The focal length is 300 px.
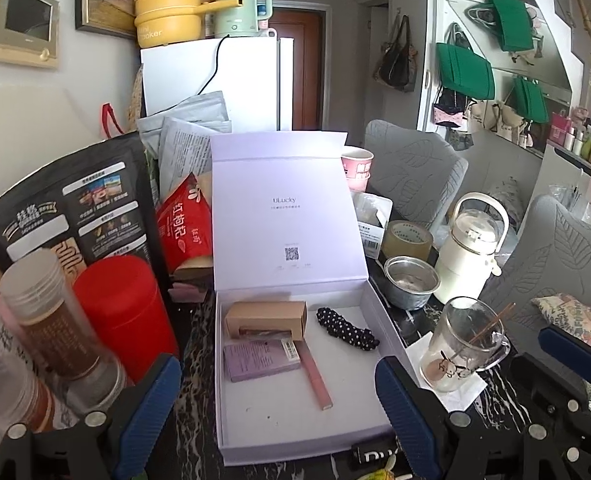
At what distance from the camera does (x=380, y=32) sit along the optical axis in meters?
2.278

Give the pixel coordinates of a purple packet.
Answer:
(261, 360)

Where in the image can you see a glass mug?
[466,346]

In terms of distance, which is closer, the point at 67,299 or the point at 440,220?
the point at 67,299

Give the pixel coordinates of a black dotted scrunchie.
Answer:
[347, 330]

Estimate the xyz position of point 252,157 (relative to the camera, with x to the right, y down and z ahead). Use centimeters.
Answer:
(-7.0, -14.0, 48.7)

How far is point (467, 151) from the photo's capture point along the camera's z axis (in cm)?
195.3

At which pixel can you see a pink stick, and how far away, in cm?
(315, 379), 33.3 cm

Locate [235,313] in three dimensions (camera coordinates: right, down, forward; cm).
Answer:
(-7.7, 9.4, 37.3)

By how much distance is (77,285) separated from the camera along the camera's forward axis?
25.2 cm

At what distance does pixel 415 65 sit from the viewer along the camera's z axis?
175.0 cm

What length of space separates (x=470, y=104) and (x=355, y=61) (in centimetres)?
161.5

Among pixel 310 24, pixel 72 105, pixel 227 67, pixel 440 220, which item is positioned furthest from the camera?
pixel 310 24

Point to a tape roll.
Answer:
(408,239)

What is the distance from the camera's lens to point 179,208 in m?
0.450

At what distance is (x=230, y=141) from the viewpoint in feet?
1.494

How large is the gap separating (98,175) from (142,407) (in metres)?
0.327

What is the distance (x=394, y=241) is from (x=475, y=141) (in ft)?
6.425

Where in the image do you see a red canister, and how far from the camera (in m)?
(124, 316), 0.249 m

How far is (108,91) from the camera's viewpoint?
0.668 metres

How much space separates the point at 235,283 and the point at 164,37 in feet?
2.764

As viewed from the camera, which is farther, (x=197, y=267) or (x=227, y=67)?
(x=227, y=67)

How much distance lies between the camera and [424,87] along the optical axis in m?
1.661
